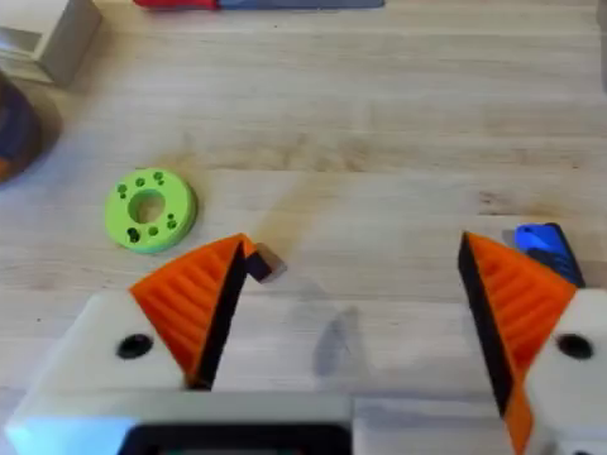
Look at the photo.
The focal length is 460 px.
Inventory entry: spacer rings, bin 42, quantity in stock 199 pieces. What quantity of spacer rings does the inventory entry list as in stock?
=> The entry lists 199 pieces in stock.
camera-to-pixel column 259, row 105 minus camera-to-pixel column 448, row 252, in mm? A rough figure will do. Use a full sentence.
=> From the camera, pixel column 259, row 105 is more distant than pixel column 448, row 252 by 78 mm.
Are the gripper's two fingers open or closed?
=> Open
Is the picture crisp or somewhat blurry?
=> Somewhat blurry
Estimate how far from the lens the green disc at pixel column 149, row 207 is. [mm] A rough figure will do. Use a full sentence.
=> Measured from the camera, the green disc at pixel column 149, row 207 is 504 mm away.
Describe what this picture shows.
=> A gripper with orange ribbed fingers is held over a light wooden surface with a green ring-shaped disc with holes, a small dark block, a blue object and a few other items partly in view.
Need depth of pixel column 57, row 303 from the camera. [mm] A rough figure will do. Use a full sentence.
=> Relative to the camera, pixel column 57, row 303 sits at a depth of 485 mm.
